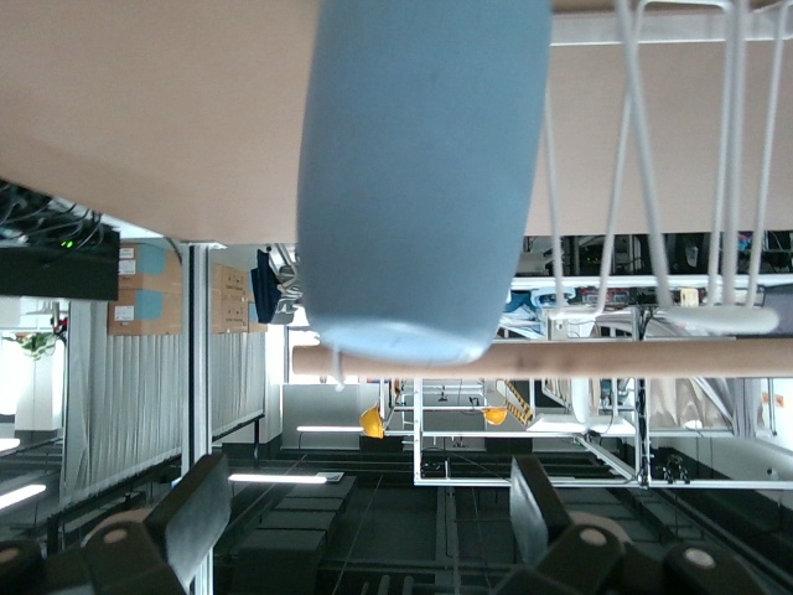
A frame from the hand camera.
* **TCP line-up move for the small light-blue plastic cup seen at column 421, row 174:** right: 1 inch / up: 4 inches
